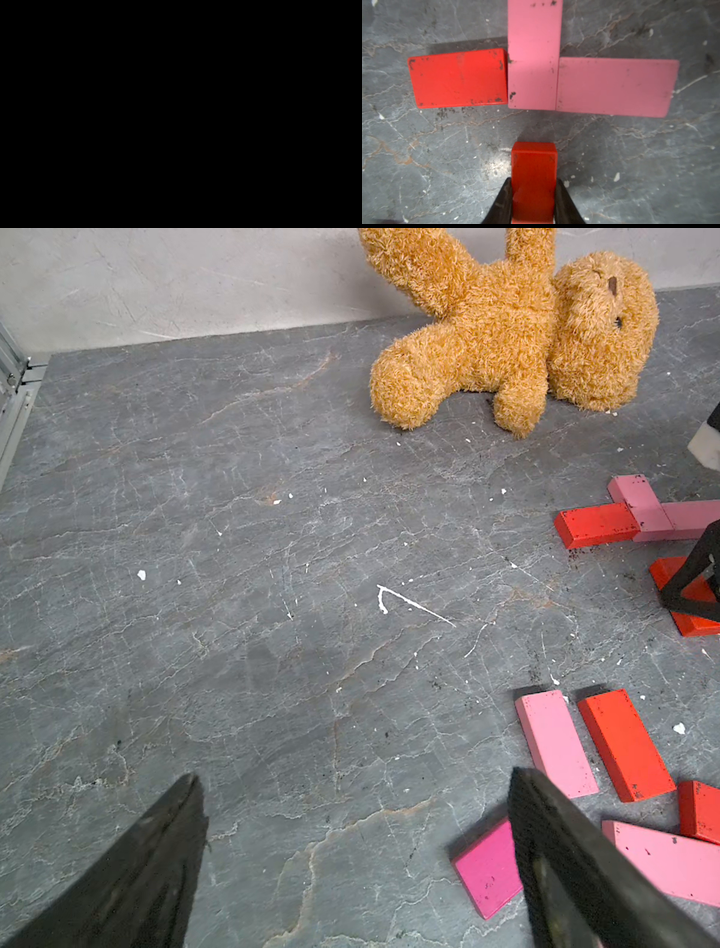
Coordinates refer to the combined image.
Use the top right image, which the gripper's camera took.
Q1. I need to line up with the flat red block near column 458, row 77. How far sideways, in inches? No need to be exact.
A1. 2 inches to the left.

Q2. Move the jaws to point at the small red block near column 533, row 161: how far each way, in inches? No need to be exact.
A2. 0 inches to the left; 1 inch up.

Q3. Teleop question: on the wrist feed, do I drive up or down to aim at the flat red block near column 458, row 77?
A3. Up.

